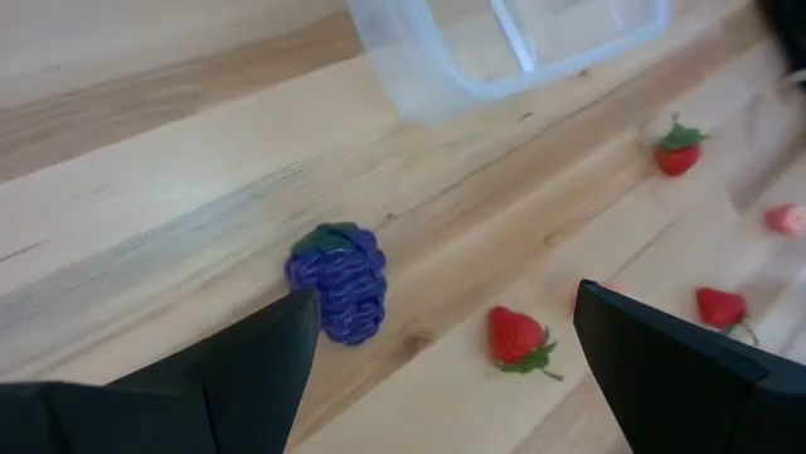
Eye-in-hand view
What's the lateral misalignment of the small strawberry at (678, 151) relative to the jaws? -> 0.211m right.
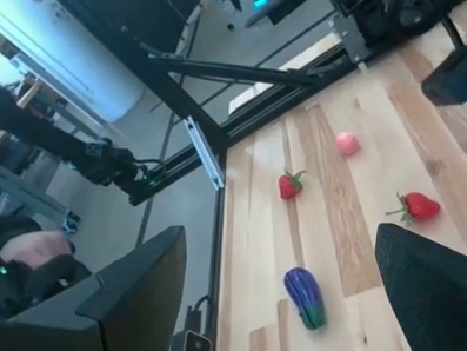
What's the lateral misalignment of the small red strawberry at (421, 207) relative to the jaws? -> 0.172m right.
